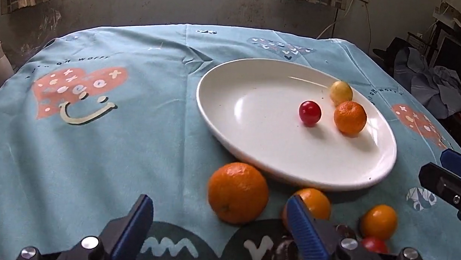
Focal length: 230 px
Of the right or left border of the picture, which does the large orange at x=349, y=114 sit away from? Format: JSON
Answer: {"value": "left"}
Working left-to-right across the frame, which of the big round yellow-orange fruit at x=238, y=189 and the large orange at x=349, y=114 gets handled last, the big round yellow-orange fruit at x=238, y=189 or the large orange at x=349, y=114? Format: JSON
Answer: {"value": "the large orange"}
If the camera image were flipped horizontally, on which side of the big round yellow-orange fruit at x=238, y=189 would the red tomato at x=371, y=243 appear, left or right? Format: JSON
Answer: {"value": "left"}
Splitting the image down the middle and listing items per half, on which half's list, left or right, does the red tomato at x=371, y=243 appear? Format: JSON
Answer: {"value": "right"}
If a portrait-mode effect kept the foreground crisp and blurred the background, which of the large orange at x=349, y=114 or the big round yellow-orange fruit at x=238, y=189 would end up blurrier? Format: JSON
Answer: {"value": "the large orange"}
